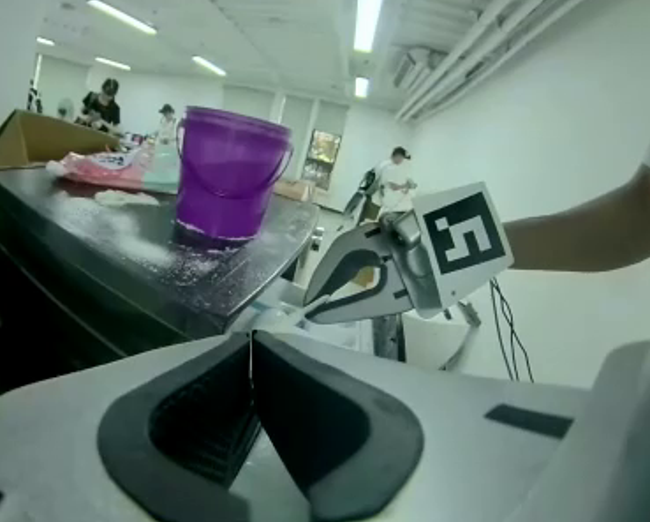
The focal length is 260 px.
**Range to the round purple plastic tub at (229, 175)?**
Maybe 0.30 m.

**Relative to the camera, is pixel (365, 74) nearer than pixel (164, 267)? (yes/no)**
no

**Less than 2 m between the lens and pixel (319, 83)? (yes/no)**
no

**What distance is pixel (448, 149) from the camera at?**
Roughly 3.20 m.

**Of pixel (288, 90) and pixel (147, 2), which has the smaller depth?**
It's pixel (147, 2).

